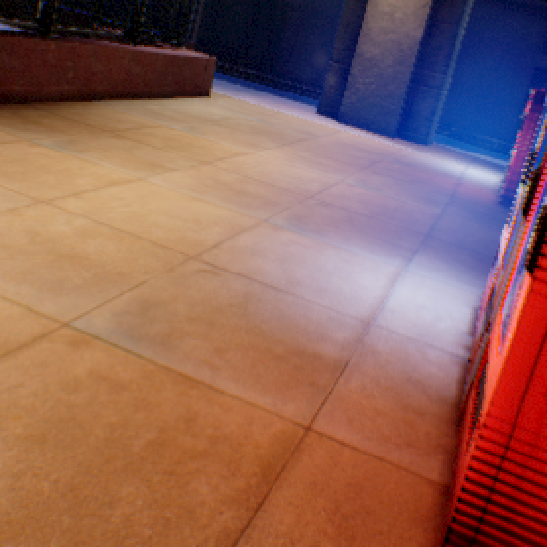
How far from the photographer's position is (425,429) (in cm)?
365

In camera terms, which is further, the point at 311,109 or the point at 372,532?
the point at 311,109

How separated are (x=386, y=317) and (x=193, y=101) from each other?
375 inches

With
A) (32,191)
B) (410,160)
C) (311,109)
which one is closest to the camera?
(32,191)

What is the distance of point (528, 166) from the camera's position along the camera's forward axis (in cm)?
428

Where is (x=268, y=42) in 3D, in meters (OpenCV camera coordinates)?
(-0.21, -11.46, 29.67)

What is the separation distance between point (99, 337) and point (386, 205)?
542cm

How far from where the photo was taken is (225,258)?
5318mm

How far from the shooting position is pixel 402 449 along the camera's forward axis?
3430 mm

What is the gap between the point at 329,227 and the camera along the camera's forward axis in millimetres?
6843

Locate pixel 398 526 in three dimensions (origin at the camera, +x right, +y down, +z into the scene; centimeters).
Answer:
(56, 106, 292)

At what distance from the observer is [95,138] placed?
8109mm

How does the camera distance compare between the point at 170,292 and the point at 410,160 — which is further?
the point at 410,160

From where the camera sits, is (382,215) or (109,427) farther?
(382,215)

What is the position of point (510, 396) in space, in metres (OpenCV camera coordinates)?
(0.91, 0.45, 2.45)

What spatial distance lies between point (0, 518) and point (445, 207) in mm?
7741

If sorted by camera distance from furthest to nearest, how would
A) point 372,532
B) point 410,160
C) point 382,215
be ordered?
1. point 410,160
2. point 382,215
3. point 372,532

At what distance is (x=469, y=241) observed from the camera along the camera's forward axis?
7.67 m

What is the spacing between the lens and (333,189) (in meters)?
8.54

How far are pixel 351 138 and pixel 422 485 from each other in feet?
36.5

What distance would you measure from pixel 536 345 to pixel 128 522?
168cm

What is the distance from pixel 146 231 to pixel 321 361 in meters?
2.17

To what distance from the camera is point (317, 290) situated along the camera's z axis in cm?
514
